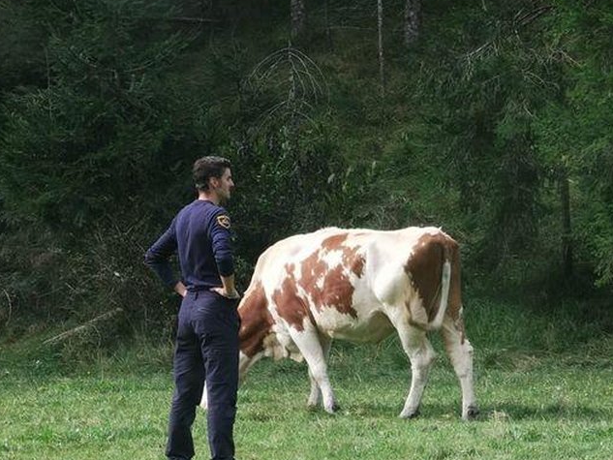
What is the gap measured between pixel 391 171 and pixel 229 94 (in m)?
4.81

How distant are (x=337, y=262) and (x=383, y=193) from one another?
23.3 metres

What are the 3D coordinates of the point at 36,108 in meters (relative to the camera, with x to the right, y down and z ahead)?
(-4.43, -1.98, 41.25)

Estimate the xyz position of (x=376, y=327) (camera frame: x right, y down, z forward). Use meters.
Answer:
(0.73, 1.03, 26.55)

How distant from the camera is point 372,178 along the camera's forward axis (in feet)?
142

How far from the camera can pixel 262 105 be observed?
49231mm

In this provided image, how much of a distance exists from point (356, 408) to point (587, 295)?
613 inches

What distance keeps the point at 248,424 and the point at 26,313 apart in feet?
70.7

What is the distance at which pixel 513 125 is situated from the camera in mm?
40714

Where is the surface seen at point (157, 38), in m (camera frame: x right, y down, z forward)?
(-2.62, -3.37, 44.25)

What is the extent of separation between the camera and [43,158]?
41.0 metres

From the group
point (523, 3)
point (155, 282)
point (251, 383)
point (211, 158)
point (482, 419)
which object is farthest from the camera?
point (523, 3)

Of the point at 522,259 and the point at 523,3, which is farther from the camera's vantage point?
the point at 523,3

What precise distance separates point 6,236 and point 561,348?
13.1 m

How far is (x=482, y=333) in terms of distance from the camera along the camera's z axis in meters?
40.4

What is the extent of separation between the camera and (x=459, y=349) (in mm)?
25594

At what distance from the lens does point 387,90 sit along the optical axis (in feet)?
199

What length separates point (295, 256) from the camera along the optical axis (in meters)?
27.5

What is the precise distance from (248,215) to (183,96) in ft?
7.65

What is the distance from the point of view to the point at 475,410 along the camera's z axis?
24.4 metres

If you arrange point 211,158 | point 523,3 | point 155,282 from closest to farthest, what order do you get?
point 211,158 < point 155,282 < point 523,3

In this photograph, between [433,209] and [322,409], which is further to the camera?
[433,209]

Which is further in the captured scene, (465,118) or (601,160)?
(465,118)
